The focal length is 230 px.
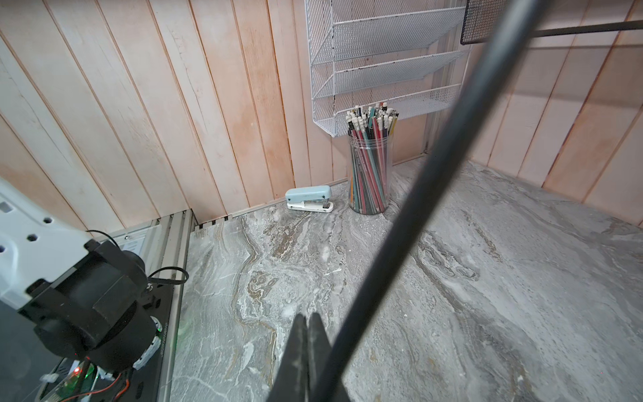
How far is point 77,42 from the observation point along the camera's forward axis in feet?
1.250

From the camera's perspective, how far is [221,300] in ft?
1.127

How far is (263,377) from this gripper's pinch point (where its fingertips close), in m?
0.221

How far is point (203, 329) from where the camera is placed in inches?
12.28

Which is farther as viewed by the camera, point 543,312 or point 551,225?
point 551,225

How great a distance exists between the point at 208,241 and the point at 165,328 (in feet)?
0.555

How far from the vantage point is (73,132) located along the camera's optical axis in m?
0.431

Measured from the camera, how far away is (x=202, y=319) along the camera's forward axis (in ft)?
1.065

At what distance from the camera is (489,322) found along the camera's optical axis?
27.1 centimetres

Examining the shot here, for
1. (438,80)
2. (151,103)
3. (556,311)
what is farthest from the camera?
(438,80)

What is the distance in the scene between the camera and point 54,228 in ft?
0.660

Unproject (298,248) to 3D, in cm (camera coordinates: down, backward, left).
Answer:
(8.9, -41.2, 1.4)

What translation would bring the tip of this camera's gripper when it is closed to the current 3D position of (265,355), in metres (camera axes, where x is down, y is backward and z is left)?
(0.131, -0.180, 0.047)

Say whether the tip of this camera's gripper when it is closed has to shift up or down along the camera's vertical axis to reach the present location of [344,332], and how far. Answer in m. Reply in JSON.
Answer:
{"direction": "up", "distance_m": 0.022}

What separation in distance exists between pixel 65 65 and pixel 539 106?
0.902m

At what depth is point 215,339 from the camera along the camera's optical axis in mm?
298

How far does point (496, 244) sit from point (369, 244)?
19.9 centimetres

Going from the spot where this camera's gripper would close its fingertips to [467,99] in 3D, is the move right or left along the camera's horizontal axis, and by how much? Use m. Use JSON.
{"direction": "right", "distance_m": 0.026}

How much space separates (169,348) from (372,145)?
1.338 feet

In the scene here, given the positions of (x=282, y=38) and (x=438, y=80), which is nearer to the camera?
(x=282, y=38)

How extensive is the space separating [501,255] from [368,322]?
1.360ft

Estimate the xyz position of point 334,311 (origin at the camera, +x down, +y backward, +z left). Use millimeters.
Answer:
(147, -307, -39)

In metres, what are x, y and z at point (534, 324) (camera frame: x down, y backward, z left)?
(0.140, -0.263, -0.268)

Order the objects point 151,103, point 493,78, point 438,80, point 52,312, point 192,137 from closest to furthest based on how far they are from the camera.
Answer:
1. point 493,78
2. point 52,312
3. point 151,103
4. point 192,137
5. point 438,80

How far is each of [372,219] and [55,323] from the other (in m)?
0.432

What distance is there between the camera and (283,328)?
297 millimetres
